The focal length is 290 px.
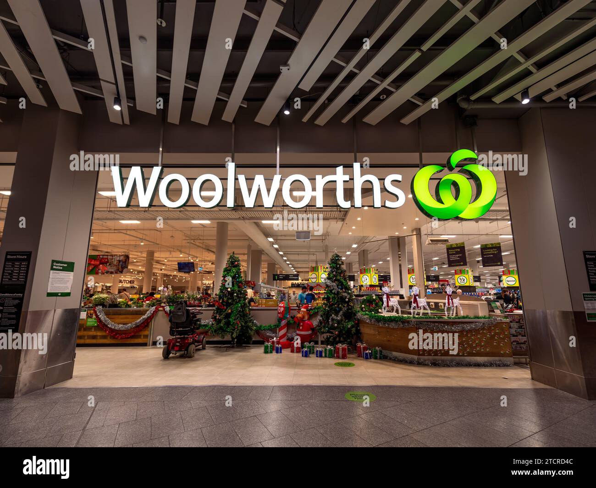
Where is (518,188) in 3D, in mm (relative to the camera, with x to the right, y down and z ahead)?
(3899, -988, 5117)

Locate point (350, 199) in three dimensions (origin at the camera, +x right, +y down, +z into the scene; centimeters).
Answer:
(161, -136, 880)

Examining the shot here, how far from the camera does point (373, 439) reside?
277 cm

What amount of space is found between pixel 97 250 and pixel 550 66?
2720 centimetres

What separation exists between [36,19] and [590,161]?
7.58 metres

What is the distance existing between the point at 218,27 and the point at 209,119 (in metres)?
2.08

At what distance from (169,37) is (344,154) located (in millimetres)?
3154

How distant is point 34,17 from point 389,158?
16.7ft

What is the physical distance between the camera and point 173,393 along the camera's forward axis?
4.09 m

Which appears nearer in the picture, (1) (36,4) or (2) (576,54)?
(1) (36,4)

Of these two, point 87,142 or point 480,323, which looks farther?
point 480,323

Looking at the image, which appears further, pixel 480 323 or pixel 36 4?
pixel 480 323

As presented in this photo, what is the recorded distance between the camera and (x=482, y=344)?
238 inches

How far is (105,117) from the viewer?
5176 millimetres

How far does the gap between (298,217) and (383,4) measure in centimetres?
685

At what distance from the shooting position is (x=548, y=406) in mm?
3670

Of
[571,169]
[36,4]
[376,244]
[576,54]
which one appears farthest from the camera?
[376,244]

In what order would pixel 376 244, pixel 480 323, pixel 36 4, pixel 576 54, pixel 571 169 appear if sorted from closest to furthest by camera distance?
pixel 36 4
pixel 576 54
pixel 571 169
pixel 480 323
pixel 376 244

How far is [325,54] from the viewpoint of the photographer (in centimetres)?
355

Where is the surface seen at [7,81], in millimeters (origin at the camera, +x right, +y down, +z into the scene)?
(-4660, -2611, 4648)

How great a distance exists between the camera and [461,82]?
4.09 metres

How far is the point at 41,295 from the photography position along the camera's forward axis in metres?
4.34

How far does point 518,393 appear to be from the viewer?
4191 millimetres
